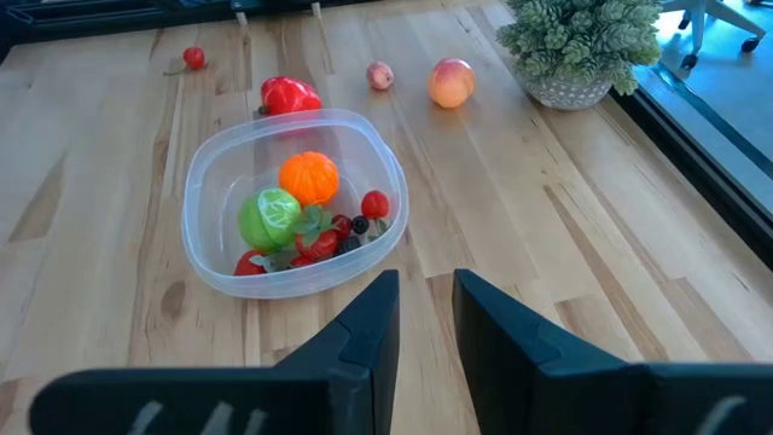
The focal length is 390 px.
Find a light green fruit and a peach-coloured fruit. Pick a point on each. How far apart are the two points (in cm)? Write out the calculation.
Light green fruit: pixel (269, 213), depth ≈ 29.4 cm
Peach-coloured fruit: pixel (452, 77), depth ≈ 42.0 cm
Gap in the image plane ≈ 21.4 cm
Depth gap = 42.0 - 29.4 = 12.6 cm
Distance = sqrt(gap in the image plane^2 + depth gap^2) = sqrt(21.4^2 + 12.6^2) = 24.8 cm
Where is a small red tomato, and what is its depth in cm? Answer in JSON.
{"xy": [375, 207], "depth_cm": 33.1}
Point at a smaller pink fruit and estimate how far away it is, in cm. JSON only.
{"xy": [379, 71], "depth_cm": 45.3}
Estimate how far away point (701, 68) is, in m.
2.394
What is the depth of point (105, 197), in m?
0.370
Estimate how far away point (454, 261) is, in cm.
32.7
